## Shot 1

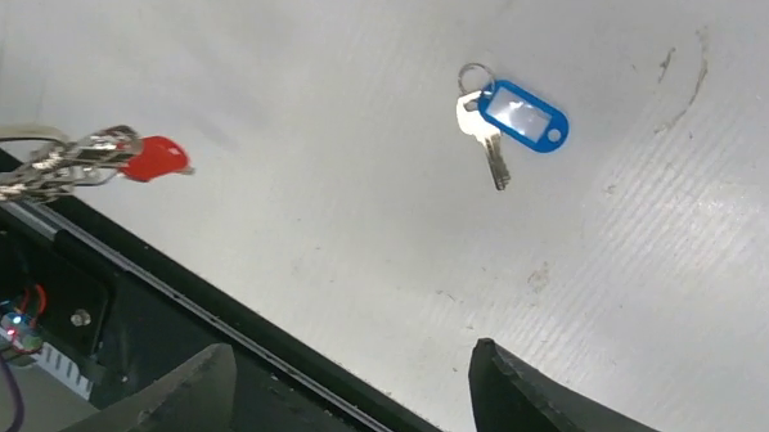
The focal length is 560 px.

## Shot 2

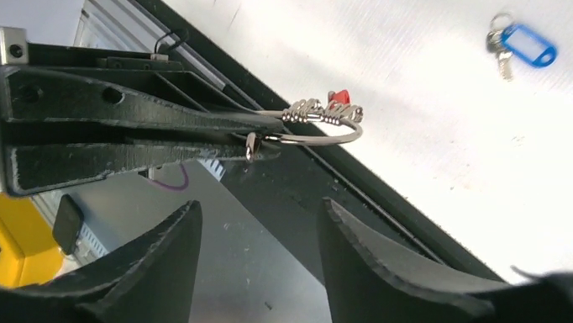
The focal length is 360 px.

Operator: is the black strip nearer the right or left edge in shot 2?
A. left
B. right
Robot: B.
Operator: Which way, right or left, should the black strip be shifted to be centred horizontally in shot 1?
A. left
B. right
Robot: B.
